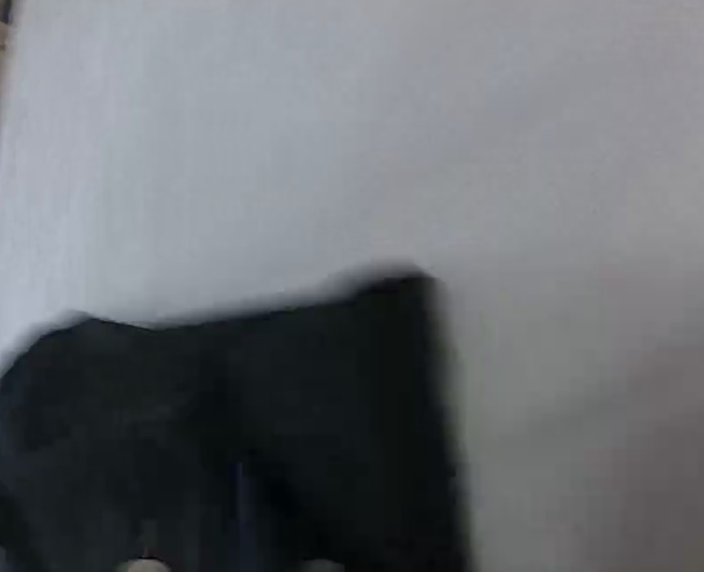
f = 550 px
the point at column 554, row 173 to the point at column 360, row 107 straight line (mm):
57
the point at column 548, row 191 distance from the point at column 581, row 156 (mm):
9
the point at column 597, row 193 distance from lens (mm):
90
